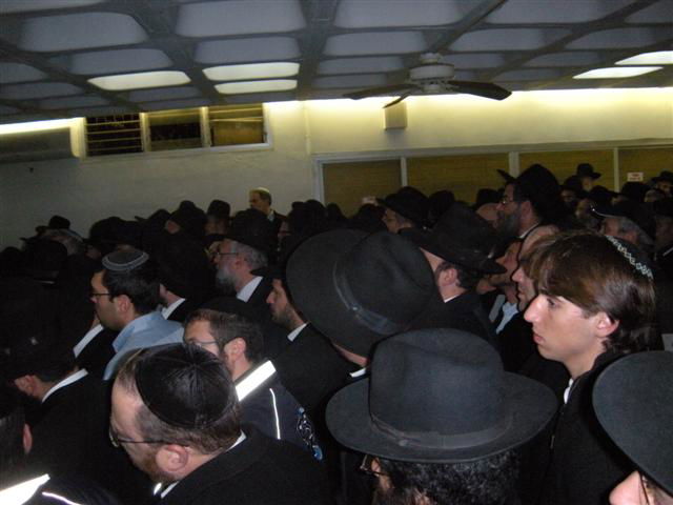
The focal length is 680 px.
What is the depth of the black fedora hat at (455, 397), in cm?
103.0
